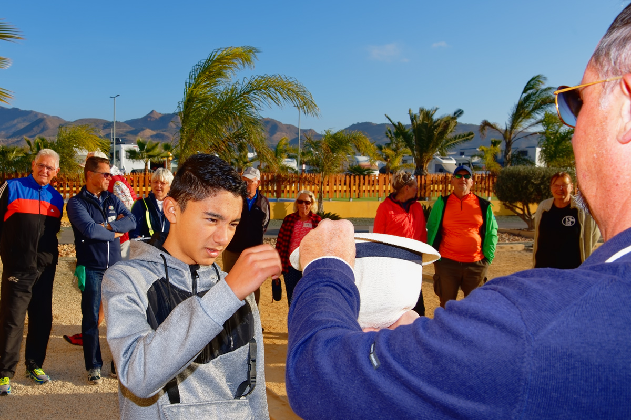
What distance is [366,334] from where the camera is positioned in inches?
33.7

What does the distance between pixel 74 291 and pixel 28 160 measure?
1415 centimetres

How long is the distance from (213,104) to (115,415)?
19.4 feet

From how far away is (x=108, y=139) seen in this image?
13.3 meters

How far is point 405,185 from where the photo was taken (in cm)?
582

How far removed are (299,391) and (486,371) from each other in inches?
14.2

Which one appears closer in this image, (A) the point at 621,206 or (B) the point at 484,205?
(A) the point at 621,206

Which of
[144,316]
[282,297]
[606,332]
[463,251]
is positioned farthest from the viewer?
[282,297]

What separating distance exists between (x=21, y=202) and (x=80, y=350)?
1.90 metres

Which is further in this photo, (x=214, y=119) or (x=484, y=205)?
(x=214, y=119)

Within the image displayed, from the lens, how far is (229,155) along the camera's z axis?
9023 mm

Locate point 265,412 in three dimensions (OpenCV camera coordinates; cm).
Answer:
(-20, 82, 183)

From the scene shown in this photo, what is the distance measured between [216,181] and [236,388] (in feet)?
2.74

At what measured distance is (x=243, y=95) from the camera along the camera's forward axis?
8523 mm

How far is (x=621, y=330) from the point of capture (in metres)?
0.67

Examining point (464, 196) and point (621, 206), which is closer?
point (621, 206)

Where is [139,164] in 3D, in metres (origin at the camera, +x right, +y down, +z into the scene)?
(-18.74, -4.89, 48.22)

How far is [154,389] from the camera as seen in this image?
1275 millimetres

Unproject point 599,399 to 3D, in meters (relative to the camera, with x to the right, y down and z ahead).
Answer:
(0.42, 0.28, 0.67)

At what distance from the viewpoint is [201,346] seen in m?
1.24

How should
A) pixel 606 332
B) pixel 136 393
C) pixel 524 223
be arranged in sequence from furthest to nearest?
1. pixel 524 223
2. pixel 136 393
3. pixel 606 332

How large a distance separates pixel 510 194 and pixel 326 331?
1625 centimetres

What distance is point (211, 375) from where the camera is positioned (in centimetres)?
170
